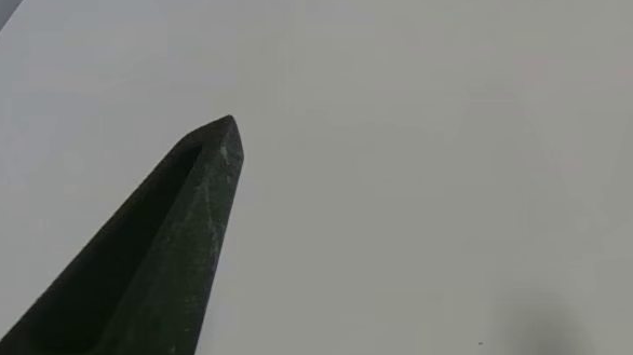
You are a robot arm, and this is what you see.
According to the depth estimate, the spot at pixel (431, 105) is 261 millimetres from the camera.
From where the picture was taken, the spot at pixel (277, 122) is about 276 millimetres away.
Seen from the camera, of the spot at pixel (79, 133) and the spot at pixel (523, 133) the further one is the spot at pixel (79, 133).
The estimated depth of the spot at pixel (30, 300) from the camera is 244 millimetres.
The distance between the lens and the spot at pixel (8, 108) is 326 millimetres.
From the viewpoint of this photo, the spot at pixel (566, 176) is 220 millimetres away.
